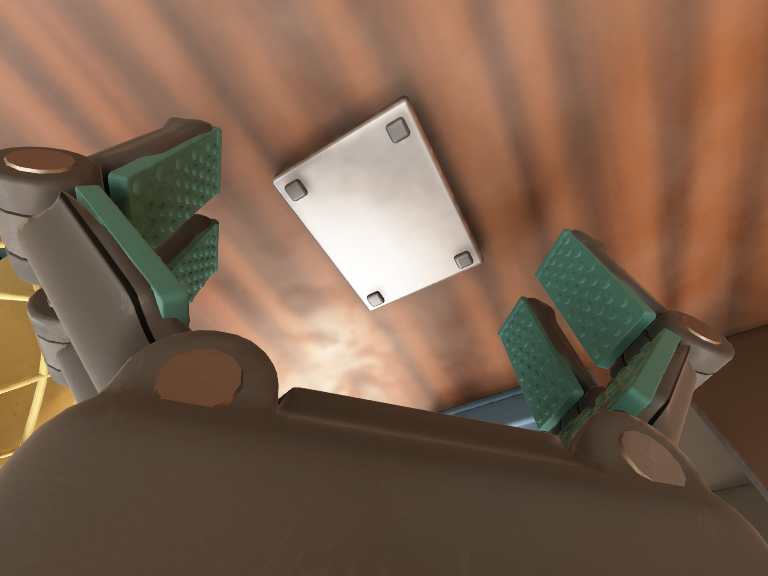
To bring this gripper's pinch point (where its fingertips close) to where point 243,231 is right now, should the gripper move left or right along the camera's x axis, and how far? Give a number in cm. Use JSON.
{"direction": "left", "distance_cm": 6.1}

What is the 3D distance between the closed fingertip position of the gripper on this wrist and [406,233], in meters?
0.023

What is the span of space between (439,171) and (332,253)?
5.5 cm

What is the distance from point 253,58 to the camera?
4.66 inches

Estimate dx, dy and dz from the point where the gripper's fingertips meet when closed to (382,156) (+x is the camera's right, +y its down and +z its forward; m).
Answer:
(-0.001, -0.033, 0.001)

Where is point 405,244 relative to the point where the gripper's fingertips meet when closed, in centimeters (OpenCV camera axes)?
(0.9, -0.4, 2.2)

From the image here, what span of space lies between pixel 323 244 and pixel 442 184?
53 millimetres

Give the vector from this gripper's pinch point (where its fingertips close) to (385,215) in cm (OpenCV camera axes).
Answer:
(0.0, -1.5, 1.4)

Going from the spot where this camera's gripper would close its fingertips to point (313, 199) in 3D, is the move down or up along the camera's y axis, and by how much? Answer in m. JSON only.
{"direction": "up", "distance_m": 0.020}

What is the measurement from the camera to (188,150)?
89 millimetres

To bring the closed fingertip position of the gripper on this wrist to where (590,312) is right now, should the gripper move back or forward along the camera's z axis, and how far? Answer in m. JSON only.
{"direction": "back", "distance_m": 0.025}

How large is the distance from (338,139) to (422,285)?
71 millimetres

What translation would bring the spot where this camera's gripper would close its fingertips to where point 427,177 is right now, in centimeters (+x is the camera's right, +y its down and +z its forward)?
(1.6, -2.7, 0.5)

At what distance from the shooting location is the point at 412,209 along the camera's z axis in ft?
0.464

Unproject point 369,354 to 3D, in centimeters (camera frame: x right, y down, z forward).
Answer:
(-0.8, 3.7, 20.0)

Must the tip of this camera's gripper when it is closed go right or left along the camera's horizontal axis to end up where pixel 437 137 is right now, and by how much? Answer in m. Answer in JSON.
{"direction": "right", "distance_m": 0.019}

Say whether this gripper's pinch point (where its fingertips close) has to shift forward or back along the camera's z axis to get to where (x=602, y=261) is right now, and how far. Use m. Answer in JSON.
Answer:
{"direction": "back", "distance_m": 0.022}

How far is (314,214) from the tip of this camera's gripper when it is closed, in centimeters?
3.4

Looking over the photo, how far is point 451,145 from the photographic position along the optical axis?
13.4cm

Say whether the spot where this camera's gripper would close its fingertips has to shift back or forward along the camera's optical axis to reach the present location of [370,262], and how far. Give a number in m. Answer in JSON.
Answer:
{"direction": "forward", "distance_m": 0.027}
